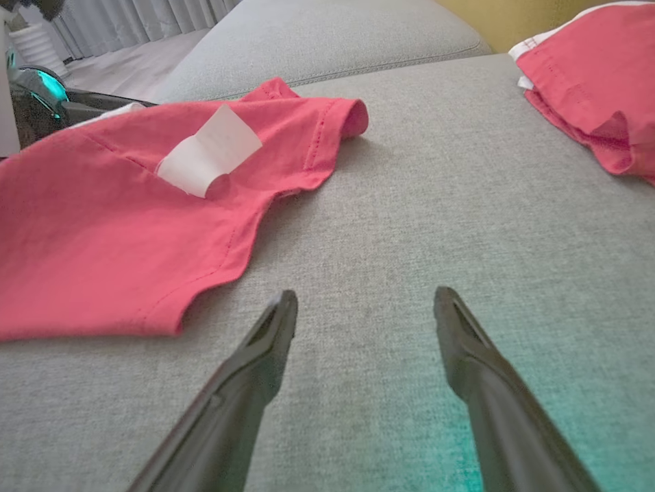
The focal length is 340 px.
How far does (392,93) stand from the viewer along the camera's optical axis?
269 mm

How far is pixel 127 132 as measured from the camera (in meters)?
0.187

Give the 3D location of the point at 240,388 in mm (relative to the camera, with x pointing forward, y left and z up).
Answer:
(74, 19, -31)

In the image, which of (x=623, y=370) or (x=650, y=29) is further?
(x=650, y=29)

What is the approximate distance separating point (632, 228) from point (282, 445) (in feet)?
0.523

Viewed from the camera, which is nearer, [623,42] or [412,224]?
[412,224]

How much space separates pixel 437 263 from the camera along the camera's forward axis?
5.32 inches

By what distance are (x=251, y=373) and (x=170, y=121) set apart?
16.2cm

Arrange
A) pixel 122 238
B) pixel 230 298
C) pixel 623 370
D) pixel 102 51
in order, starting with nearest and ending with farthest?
pixel 623 370 → pixel 230 298 → pixel 122 238 → pixel 102 51

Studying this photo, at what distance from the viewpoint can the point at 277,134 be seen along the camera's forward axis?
0.193 meters

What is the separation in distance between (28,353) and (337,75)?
484 mm

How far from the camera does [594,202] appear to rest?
14.2 centimetres

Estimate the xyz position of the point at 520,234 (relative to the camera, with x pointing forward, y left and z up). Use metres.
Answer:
(0.137, -0.082, 0.005)

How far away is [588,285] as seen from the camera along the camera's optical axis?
4.56 inches

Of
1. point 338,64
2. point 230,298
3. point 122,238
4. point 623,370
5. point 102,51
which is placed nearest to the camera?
point 623,370

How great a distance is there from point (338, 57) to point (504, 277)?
48.5cm

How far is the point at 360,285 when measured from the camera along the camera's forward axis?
0.135 m

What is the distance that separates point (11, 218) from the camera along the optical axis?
6.96 inches

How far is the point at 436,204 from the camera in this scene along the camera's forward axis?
15.8 cm

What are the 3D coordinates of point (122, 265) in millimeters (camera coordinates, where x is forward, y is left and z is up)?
(161, 92, -9)

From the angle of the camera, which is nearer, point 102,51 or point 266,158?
point 266,158

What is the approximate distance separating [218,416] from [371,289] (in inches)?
3.05

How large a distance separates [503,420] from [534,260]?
0.287ft
